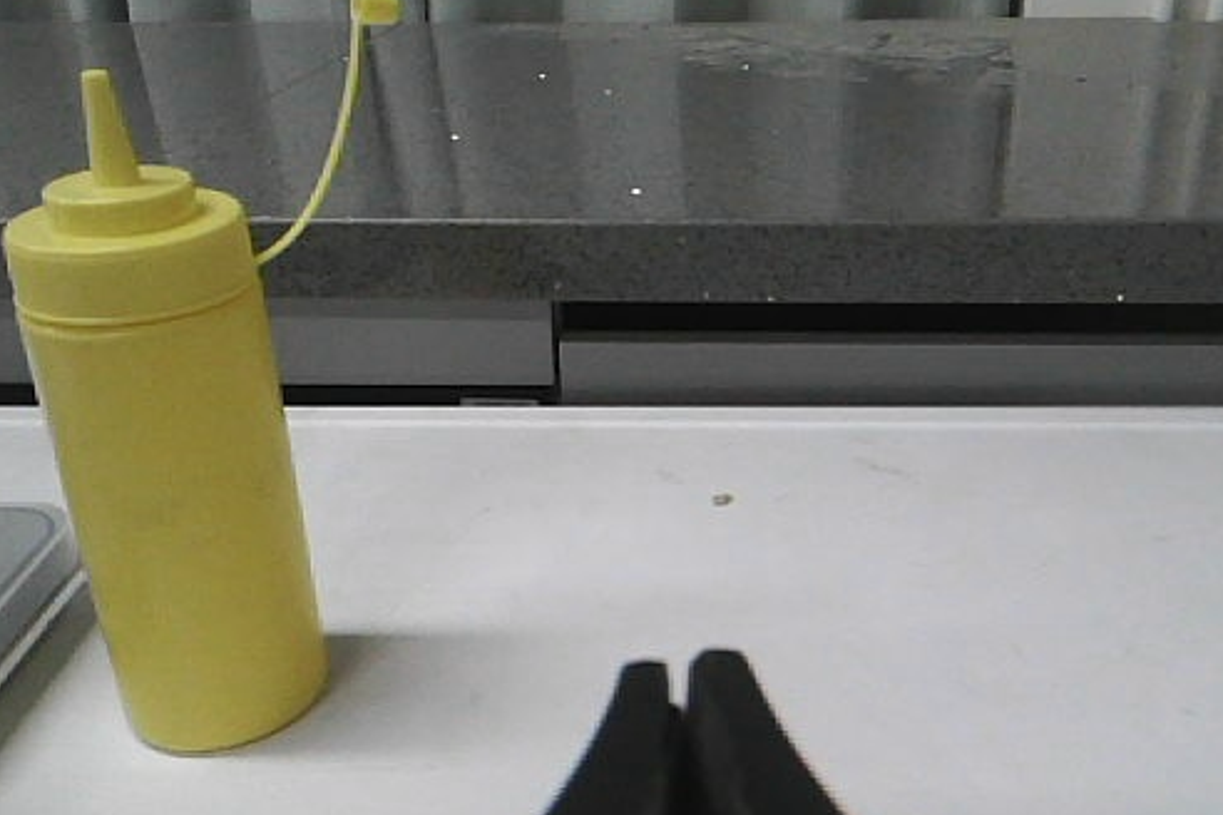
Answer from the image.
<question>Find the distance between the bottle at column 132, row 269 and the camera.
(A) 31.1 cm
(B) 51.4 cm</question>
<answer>A</answer>
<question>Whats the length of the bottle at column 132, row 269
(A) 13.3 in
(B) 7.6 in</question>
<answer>B</answer>
